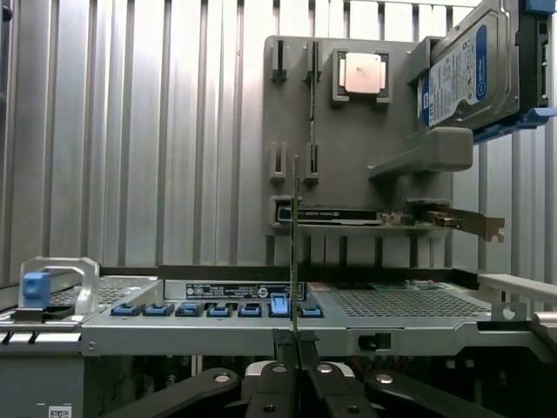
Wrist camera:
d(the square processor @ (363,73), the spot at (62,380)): 14.4 in
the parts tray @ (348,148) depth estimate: 14.6 in
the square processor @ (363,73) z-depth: 14.2 in
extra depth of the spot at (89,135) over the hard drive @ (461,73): 2.9 in
